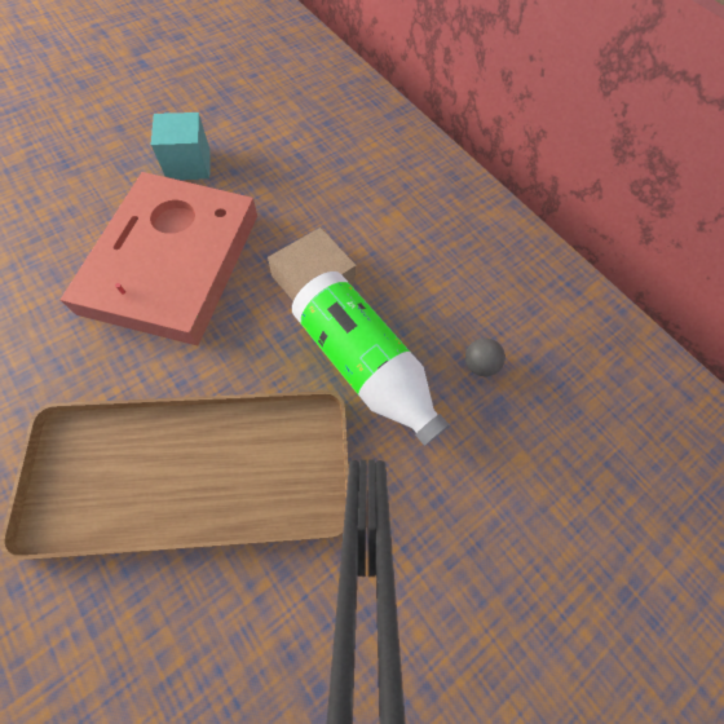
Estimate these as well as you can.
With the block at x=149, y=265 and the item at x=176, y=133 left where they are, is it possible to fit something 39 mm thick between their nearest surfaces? No.
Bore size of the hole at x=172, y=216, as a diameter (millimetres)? 49 mm.
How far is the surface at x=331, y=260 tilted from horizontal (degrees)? 0 degrees.
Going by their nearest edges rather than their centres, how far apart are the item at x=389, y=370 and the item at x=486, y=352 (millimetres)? 52 mm.
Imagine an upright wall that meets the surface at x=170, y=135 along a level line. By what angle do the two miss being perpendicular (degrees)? 0 degrees.
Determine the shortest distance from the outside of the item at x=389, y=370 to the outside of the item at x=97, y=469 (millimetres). 15 mm.
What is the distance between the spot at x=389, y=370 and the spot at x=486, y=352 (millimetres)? 108 mm.
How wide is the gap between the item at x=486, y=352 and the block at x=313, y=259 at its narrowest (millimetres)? 147 mm.
